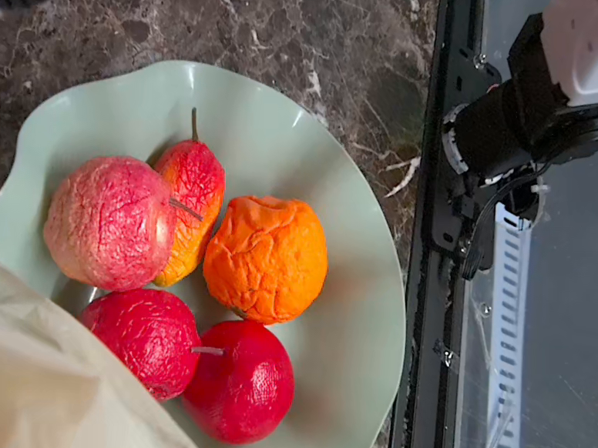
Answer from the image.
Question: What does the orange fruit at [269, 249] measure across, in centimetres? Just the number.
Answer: 7

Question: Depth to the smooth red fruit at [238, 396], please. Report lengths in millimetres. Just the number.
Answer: 251

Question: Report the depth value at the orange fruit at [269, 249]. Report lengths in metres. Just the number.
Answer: 0.27

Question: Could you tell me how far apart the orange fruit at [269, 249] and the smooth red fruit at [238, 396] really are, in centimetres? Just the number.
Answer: 7

